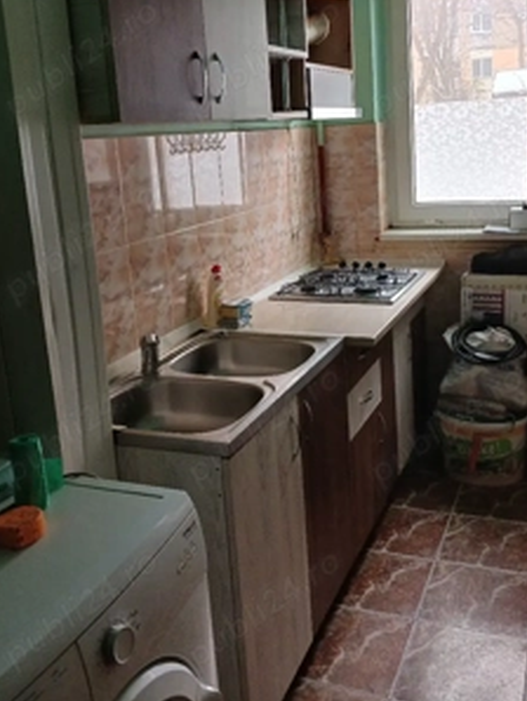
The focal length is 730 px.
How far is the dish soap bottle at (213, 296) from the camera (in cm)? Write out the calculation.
Opposite edges: (216, 264), (211, 328)
Real span: about 22.2 cm
Apparent span = sqrt((216 - 211)^2 + (328 - 264)^2) = 64 px
Distance from the camera = focal length * real span / apparent span = 730 * 22.2 / 64 = 253.2 cm
